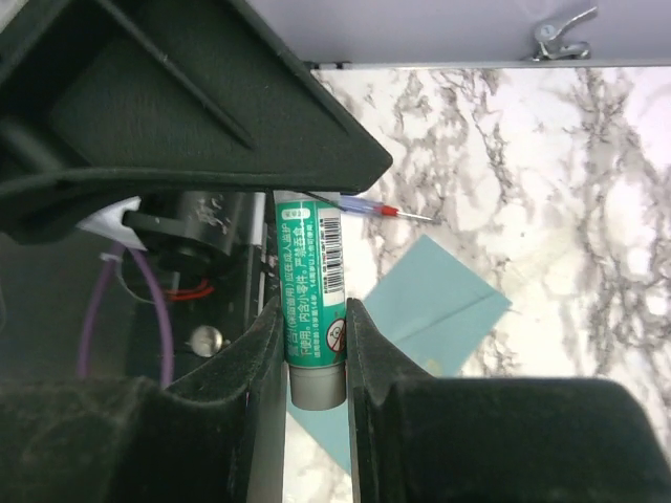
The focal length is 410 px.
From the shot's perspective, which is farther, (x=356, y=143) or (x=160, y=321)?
(x=160, y=321)

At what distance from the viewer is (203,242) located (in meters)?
0.295

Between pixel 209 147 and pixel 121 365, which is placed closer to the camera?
pixel 209 147

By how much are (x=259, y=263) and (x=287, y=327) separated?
325 millimetres

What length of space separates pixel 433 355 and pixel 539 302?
119 millimetres

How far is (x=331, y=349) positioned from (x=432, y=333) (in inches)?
11.67

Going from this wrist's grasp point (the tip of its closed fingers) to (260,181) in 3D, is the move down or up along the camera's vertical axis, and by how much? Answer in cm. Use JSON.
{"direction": "up", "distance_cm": 3.9}

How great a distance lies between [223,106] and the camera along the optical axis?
0.350 feet

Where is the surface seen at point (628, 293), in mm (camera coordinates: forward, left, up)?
(401, -286, -39)

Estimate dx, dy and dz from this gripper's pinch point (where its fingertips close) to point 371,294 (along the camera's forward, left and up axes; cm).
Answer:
(26.2, -3.9, -2.1)

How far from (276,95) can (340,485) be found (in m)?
0.349

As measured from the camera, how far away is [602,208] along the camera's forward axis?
433 mm

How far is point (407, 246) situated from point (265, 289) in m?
0.155

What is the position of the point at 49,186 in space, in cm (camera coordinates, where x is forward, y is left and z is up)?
(9.8, 7.0, 1.7)

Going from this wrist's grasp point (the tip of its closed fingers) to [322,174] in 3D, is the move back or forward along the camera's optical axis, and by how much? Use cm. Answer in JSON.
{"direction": "back", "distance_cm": 4.0}

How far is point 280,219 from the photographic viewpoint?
0.116 m

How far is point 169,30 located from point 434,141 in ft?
1.315

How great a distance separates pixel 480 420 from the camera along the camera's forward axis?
31 millimetres

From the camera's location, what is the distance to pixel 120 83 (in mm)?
105

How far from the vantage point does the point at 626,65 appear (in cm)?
50.0

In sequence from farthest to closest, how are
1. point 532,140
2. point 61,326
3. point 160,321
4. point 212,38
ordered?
point 532,140 → point 61,326 → point 160,321 → point 212,38

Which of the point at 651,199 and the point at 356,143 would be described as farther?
the point at 651,199

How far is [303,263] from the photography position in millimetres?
115

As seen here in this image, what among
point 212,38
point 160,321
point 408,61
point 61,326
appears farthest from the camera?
point 408,61

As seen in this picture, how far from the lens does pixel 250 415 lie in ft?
0.254

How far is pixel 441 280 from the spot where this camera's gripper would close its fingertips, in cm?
28.5

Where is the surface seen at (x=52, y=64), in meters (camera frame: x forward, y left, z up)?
(0.096, 0.068, 0.045)
